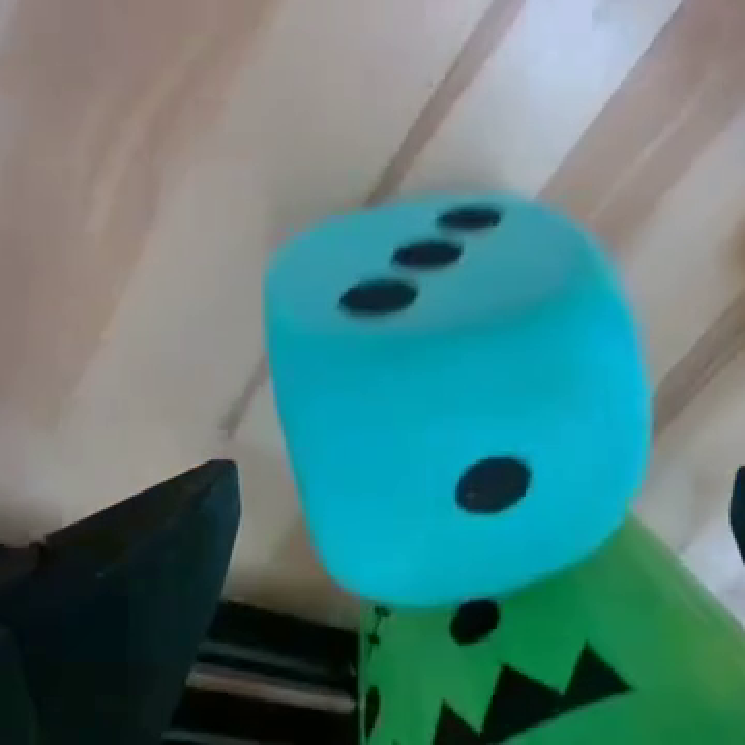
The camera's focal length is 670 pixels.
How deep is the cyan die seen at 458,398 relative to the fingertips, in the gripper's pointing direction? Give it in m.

Roughly 0.024 m.

